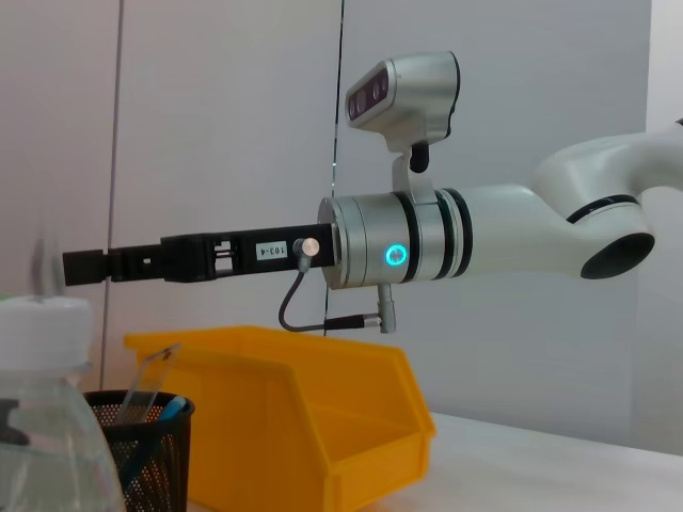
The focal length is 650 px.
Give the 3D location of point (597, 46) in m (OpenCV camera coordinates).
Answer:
(0.322, -0.261, 0.805)

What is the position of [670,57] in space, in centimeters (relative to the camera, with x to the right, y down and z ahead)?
(82.9, -49.9, 161.8)

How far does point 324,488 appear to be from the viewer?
41.1cm

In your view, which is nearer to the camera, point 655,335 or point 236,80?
point 236,80

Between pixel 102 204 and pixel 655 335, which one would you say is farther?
pixel 655 335

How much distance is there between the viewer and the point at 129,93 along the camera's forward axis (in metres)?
0.593

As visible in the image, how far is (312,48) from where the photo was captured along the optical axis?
0.871 meters

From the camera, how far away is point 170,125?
0.641 metres

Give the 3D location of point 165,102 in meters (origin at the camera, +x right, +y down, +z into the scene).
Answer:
(-0.163, -0.151, 0.633)

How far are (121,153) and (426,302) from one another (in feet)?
1.495

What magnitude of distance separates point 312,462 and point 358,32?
27.06 inches

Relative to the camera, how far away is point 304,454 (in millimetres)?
422

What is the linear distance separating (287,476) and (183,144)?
364 millimetres

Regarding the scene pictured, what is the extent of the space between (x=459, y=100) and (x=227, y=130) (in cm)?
32.8

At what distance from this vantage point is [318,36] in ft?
2.910

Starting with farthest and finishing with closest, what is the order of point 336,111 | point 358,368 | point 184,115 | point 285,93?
point 336,111, point 285,93, point 184,115, point 358,368

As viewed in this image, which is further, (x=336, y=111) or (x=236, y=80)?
(x=336, y=111)

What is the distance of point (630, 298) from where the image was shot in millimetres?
781

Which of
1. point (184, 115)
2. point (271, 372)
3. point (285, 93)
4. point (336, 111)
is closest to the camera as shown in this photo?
point (271, 372)

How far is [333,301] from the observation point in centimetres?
93.1

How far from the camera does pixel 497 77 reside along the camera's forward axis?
0.851 meters

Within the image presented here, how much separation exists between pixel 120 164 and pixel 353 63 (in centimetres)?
45.4

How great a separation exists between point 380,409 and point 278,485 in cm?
12.6
